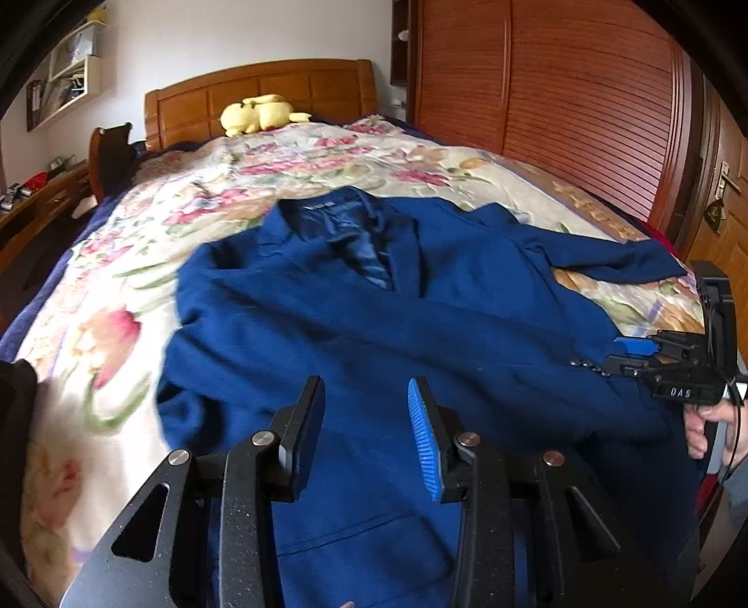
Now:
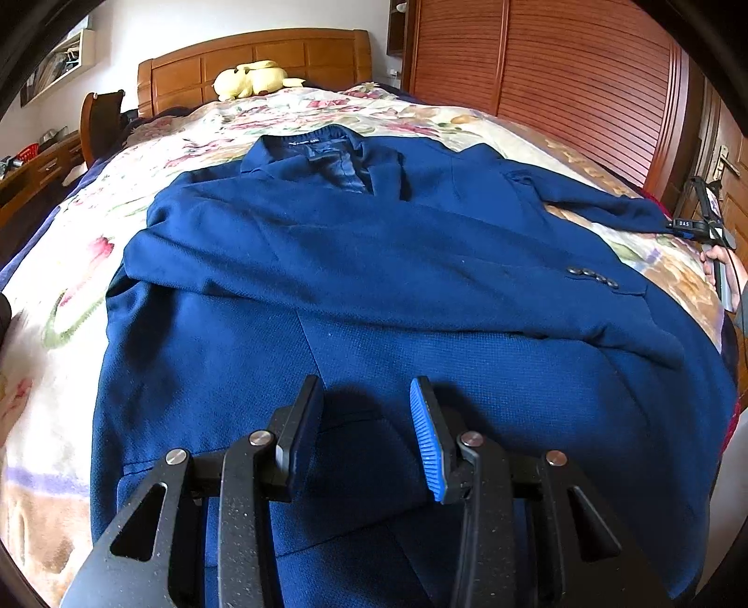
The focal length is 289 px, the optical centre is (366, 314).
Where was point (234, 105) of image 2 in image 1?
[242, 142]
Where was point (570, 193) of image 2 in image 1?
[578, 256]
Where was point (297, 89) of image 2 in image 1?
[303, 124]
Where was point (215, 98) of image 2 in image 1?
[223, 133]
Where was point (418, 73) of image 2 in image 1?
[422, 105]
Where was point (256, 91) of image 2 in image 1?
[263, 127]
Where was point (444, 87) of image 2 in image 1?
[449, 120]
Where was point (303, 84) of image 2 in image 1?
[309, 119]
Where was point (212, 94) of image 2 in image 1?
[220, 128]
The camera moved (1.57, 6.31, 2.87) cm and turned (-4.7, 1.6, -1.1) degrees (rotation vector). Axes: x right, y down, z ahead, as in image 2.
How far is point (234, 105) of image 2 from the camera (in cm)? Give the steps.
Same point in image 1: (242, 142)
Lens distortion: too large to triangulate
Depth ≈ 95.1 cm
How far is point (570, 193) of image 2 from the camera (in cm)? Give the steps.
Same point in image 1: (578, 256)
Lens distortion: too large to triangulate
Depth ≈ 31.0 cm
